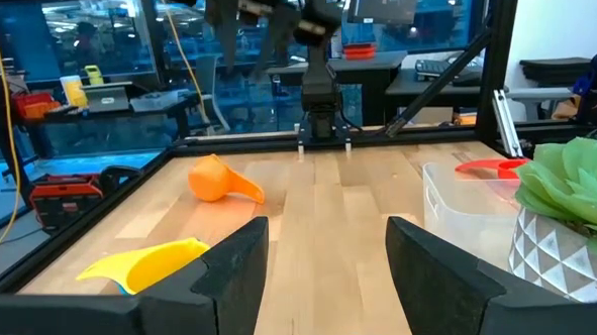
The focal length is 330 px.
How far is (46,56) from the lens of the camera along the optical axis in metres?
3.34

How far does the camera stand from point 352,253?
0.39 metres

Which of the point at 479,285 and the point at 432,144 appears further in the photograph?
the point at 432,144

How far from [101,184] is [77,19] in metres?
2.26

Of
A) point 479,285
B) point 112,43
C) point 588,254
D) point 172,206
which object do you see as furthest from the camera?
point 112,43

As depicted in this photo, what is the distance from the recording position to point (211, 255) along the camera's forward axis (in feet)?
0.25

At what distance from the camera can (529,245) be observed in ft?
0.71

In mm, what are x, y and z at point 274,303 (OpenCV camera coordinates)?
(-24, 136, 323)

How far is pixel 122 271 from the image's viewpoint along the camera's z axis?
30.4cm

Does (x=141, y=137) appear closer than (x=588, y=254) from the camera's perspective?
No

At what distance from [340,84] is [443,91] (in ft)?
1.08

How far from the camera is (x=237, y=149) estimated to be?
77.4cm

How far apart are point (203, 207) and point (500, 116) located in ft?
2.04

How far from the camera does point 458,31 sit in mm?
3411

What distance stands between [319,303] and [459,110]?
921 millimetres

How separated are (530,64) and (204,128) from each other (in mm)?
3045

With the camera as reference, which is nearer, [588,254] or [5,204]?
[588,254]

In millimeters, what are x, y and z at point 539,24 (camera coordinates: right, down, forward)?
(2202, -1304, 2988)

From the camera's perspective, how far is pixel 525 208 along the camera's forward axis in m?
0.22

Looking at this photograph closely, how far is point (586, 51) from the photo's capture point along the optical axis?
9.813 feet

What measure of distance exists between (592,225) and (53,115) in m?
2.35

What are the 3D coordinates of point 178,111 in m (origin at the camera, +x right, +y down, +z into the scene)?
(-0.754, -0.351, 2.044)

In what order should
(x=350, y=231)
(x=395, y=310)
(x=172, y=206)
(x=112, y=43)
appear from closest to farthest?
1. (x=395, y=310)
2. (x=350, y=231)
3. (x=172, y=206)
4. (x=112, y=43)
